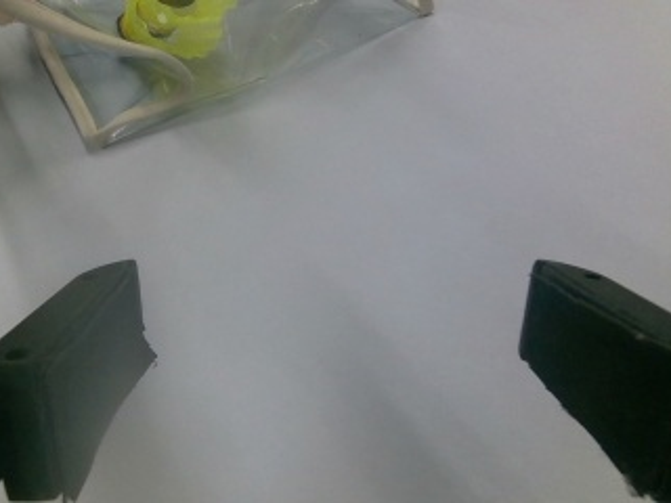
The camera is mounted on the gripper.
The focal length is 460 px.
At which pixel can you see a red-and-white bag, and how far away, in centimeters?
red-and-white bag not found
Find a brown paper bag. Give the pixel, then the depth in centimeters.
no brown paper bag visible
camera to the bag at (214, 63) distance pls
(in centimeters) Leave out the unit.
29.9
